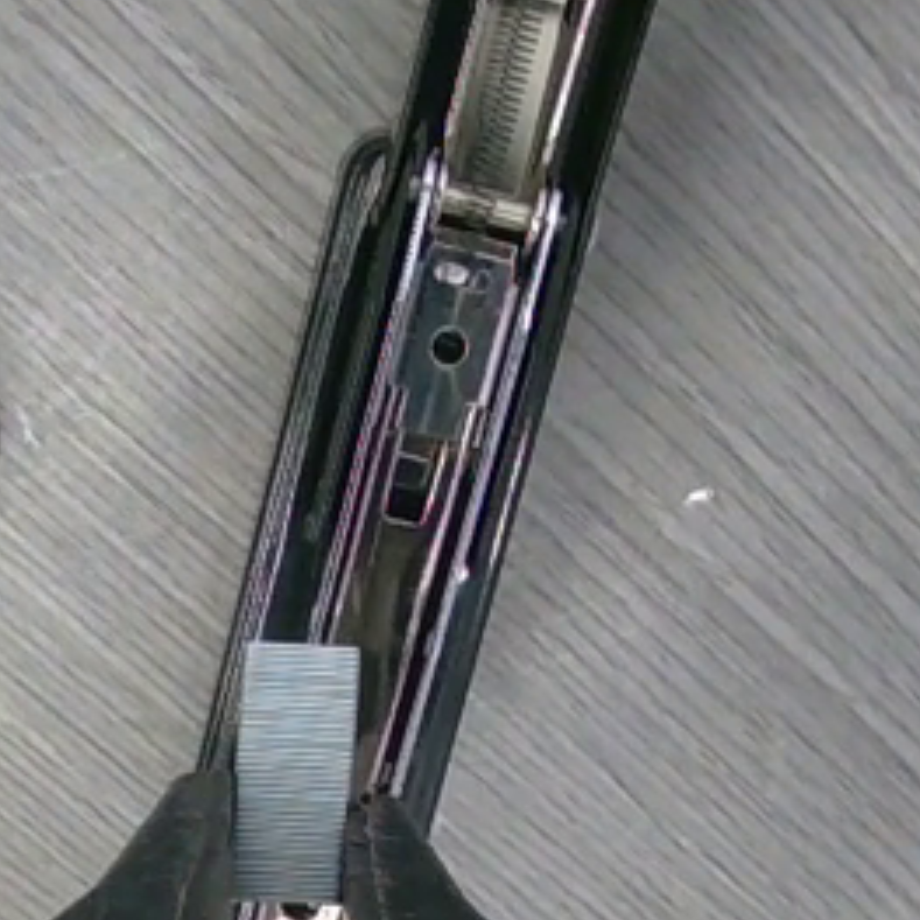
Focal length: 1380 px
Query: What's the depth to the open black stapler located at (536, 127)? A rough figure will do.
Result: The depth is 6 inches.
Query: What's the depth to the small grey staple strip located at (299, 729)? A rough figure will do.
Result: The depth is 6 inches.
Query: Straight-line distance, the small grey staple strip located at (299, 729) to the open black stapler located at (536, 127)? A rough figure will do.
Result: Around 3 inches, point to point.
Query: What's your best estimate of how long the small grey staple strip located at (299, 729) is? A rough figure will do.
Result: Probably 1 inch.
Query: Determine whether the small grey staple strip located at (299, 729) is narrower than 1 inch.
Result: Yes
